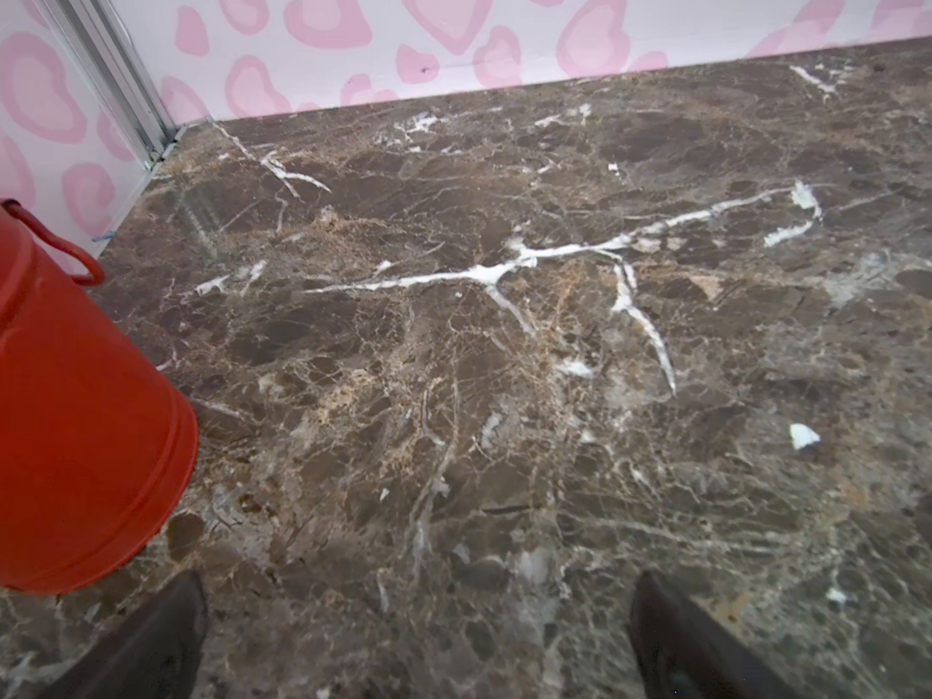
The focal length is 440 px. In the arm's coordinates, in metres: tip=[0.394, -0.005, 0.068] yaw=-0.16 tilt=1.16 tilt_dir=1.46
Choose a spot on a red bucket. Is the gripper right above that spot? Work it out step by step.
Red bucket: at (2, 441)
Spot straight below the gripper: (437, 637)
Offset right in the picture: about -0.114 m
Offset up in the picture: about 0.035 m
Picture right, in the arm's axes = (cos(yaw), sin(yaw)) = (cos(-0.16), sin(-0.16)) = (0.987, -0.159)
Picture up, in the arm's axes = (-sin(yaw), cos(yaw)) = (0.159, 0.987)
Move = offset right * picture right + offset up * picture up = -0.114 * (0.987, -0.159) + 0.035 * (0.159, 0.987) = (-0.107, 0.053) m
Target = tip + move = (0.394, -0.005) + (-0.107, 0.053) = (0.287, 0.048) m
Length of the move = sqrt((-0.107)^2 + 0.053^2) = 0.119 m
Lined up (within 0.02 m)? 0.119 >= 0.02, so no
